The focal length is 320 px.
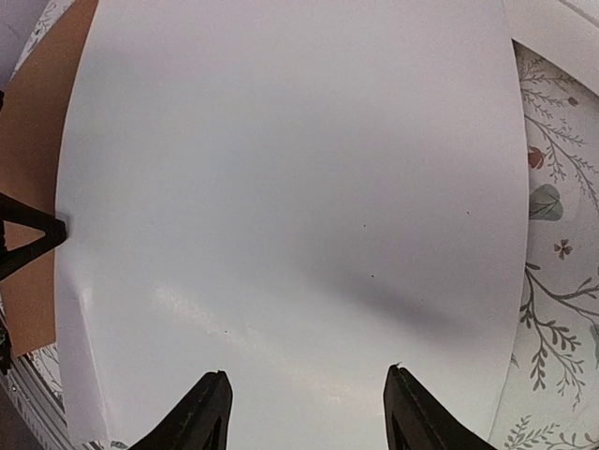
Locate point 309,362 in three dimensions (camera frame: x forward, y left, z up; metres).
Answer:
(0.163, -0.004, -0.075)

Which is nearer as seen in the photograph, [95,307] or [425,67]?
[425,67]

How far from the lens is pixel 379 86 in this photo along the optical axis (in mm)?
160

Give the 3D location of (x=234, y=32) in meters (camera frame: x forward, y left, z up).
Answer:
(0.187, 0.045, 0.129)

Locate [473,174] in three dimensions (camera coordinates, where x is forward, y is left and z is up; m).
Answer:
(0.143, -0.086, 0.024)

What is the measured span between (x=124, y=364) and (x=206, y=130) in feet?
0.598

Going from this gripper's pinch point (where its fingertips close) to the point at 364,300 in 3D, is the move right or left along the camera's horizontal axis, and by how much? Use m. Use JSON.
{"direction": "right", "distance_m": 0.031}

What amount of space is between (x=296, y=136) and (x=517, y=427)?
0.210 m

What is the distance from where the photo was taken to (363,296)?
157 mm

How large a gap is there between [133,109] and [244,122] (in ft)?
0.331

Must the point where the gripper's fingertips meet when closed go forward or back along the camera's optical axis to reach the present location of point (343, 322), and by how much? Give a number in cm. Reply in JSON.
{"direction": "forward", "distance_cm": 6.6}

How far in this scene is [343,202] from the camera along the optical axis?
16.3 centimetres

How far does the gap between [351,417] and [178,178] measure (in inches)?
7.00

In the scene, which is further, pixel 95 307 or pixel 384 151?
pixel 95 307

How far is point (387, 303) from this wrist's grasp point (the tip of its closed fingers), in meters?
0.074

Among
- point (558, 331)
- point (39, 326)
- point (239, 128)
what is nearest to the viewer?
point (558, 331)

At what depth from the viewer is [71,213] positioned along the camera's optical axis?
20.8 cm

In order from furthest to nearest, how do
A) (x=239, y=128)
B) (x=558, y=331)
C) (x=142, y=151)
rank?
(x=142, y=151) > (x=239, y=128) > (x=558, y=331)

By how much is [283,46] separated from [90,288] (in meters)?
0.225

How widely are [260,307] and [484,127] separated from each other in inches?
6.11

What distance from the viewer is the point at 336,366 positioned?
159 mm

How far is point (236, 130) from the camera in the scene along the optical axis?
0.602ft

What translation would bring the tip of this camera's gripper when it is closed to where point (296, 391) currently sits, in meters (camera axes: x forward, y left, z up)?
(0.070, 0.004, -0.042)

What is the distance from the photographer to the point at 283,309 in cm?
16.9

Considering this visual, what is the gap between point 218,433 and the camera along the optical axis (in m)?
0.084

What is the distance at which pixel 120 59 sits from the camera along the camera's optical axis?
0.212 metres

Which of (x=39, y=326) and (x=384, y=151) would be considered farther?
(x=39, y=326)
